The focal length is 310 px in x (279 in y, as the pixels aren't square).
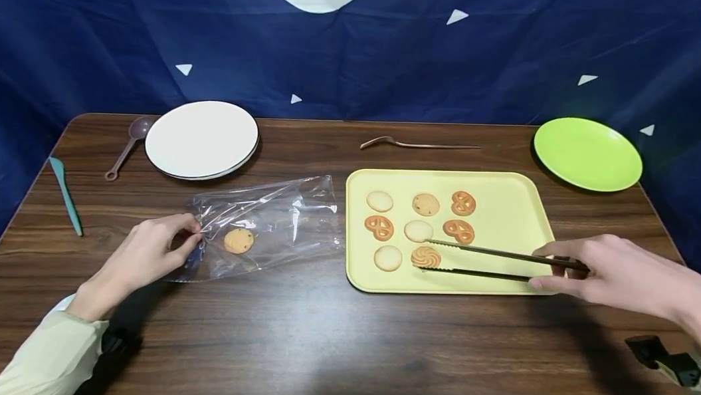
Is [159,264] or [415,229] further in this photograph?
[415,229]

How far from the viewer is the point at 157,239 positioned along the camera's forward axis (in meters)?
0.346

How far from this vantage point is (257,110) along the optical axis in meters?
0.572

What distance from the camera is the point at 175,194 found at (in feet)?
1.574

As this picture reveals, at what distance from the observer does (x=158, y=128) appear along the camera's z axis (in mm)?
507

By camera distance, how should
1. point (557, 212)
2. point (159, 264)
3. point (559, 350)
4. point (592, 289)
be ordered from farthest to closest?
point (557, 212)
point (559, 350)
point (159, 264)
point (592, 289)

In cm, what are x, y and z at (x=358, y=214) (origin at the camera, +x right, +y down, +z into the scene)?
(1.2, 2.9, 48.3)

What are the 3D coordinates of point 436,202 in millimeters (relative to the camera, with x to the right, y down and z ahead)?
(137, 10, 504)

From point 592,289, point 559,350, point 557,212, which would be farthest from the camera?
point 557,212

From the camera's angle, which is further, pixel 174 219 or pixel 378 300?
pixel 378 300

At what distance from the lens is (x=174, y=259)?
0.362m

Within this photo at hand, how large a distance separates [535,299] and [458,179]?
0.228 meters

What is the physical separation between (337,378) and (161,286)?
10.60 inches

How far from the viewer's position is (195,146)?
0.495 metres

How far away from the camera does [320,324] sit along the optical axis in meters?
0.397

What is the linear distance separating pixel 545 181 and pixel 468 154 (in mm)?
136

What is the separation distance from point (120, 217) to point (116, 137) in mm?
180

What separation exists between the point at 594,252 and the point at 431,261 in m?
0.186

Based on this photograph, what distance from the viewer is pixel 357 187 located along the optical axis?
506mm

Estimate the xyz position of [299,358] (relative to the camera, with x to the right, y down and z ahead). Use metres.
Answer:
(-0.064, 0.221, 0.374)

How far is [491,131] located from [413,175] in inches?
8.31

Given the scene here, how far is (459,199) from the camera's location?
0.509m

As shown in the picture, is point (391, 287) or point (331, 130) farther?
point (331, 130)
